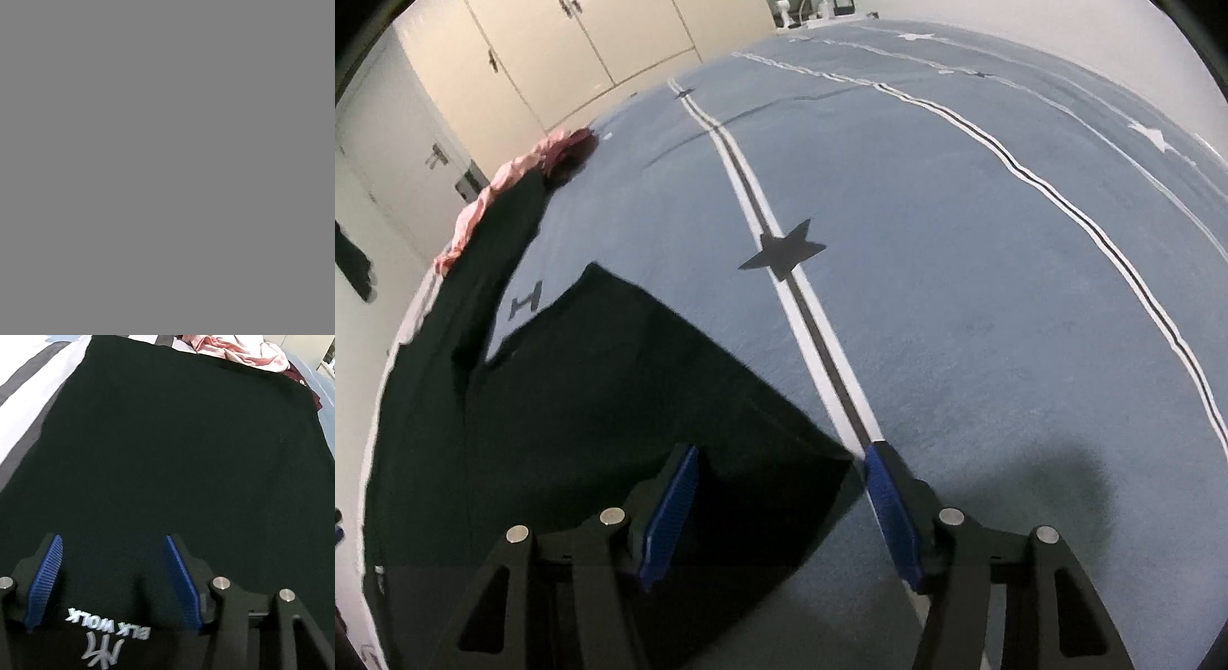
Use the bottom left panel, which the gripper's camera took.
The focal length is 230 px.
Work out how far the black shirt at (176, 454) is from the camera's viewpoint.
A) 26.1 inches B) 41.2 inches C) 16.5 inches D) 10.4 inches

D) 10.4 inches

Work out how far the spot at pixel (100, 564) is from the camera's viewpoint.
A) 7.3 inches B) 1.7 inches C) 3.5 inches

A) 7.3 inches

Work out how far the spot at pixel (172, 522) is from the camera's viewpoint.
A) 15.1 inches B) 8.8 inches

B) 8.8 inches

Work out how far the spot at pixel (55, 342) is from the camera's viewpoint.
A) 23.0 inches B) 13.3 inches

B) 13.3 inches

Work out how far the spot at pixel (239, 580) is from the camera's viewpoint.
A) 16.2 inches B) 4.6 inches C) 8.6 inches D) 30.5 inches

C) 8.6 inches

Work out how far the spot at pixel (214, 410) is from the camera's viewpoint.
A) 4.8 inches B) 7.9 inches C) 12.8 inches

C) 12.8 inches

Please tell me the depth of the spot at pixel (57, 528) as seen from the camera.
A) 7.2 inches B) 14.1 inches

A) 7.2 inches

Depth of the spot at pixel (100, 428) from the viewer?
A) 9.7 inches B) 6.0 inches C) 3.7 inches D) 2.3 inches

A) 9.7 inches

